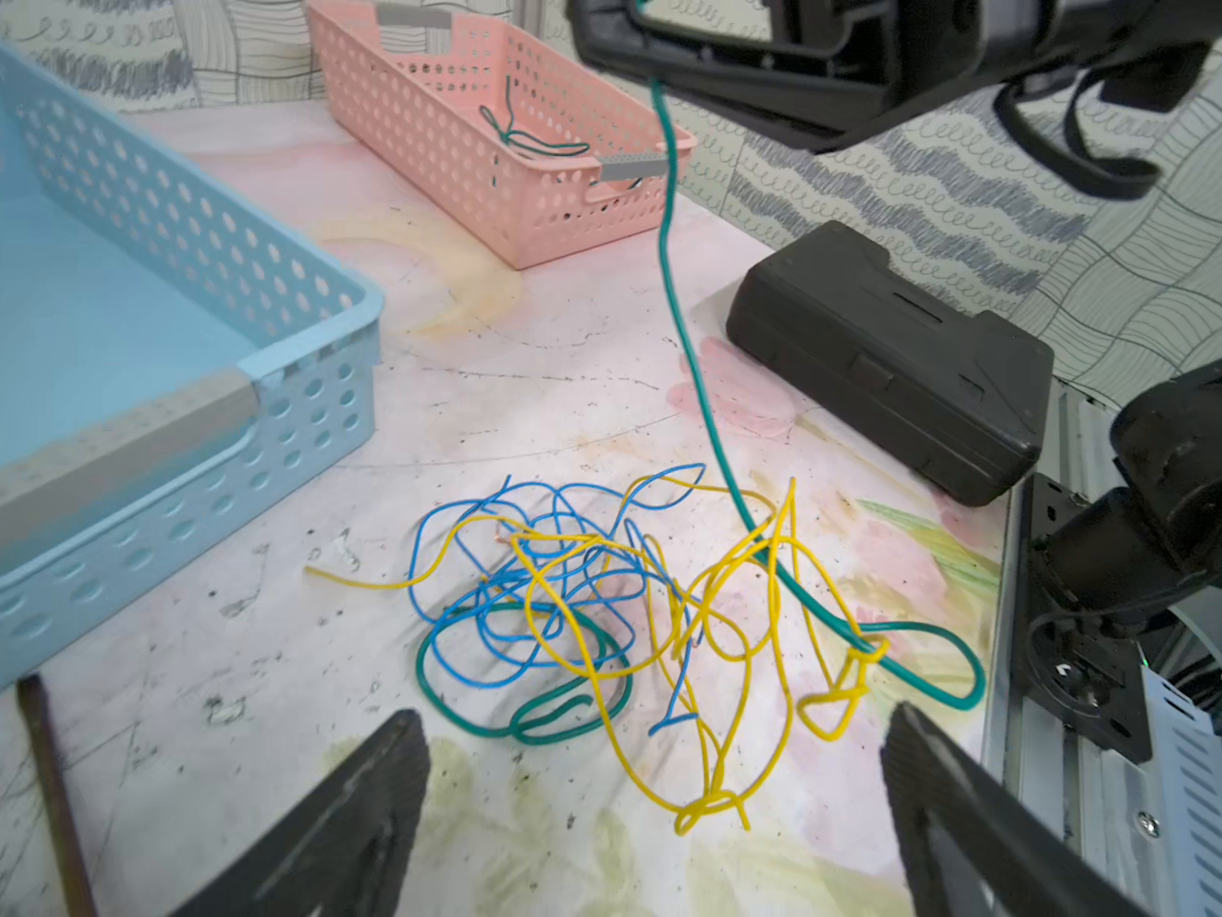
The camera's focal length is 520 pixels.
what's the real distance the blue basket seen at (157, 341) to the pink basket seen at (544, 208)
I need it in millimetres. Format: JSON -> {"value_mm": 239}
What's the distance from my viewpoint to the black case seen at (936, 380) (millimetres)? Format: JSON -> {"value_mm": 351}
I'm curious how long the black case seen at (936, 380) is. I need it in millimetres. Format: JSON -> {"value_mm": 221}
